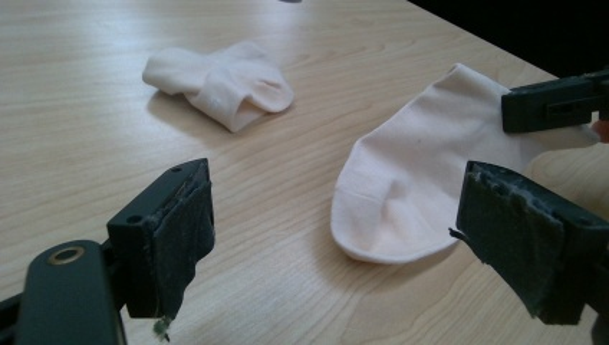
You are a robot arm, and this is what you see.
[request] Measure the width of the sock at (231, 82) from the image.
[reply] roughly 8.9 centimeters
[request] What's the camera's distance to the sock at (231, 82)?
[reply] Close to 20.4 centimeters.
